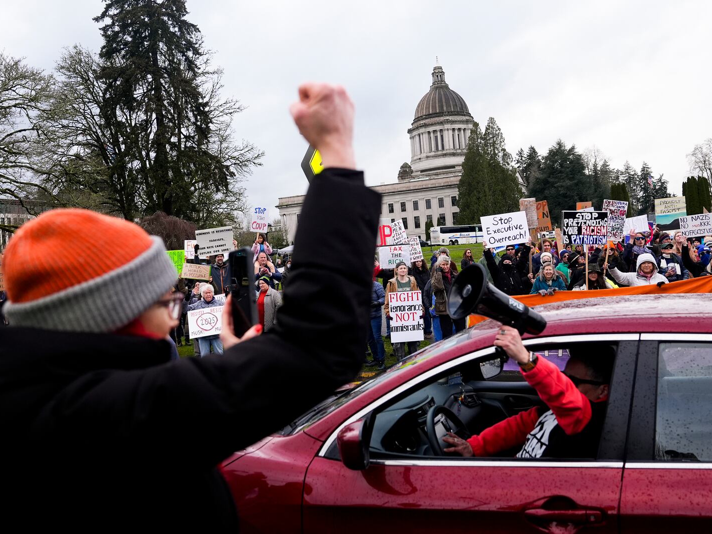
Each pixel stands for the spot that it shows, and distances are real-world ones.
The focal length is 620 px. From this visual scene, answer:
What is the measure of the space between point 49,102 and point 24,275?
2271 cm

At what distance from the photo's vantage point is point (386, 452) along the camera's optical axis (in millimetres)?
2659

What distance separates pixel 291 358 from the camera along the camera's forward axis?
3.34 feet

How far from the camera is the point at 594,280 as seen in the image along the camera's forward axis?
393 inches

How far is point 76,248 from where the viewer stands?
1.07 metres

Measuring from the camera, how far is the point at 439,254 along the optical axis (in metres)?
13.5

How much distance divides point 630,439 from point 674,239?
14822 millimetres

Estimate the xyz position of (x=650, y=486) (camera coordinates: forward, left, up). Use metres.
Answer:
(2.21, -1.05, -0.78)

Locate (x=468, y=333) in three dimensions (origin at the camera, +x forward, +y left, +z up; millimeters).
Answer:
(3043, -550, -326)

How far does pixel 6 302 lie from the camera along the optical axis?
1.17 meters

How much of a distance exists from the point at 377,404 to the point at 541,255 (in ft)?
38.1

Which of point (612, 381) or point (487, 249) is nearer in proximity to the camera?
point (612, 381)

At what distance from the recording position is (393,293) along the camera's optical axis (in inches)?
439

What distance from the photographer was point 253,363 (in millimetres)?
1012

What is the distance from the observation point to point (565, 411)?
256 cm

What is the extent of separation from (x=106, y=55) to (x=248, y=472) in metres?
35.3

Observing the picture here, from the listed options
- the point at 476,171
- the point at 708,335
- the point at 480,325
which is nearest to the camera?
the point at 708,335

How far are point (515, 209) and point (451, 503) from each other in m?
74.6

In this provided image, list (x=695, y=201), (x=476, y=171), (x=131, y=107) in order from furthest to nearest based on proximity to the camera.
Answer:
(x=476, y=171) > (x=695, y=201) > (x=131, y=107)

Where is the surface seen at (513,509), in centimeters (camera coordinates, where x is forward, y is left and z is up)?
(231, -59, -90)

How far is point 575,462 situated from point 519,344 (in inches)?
19.1

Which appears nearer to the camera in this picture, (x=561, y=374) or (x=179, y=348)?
(x=561, y=374)
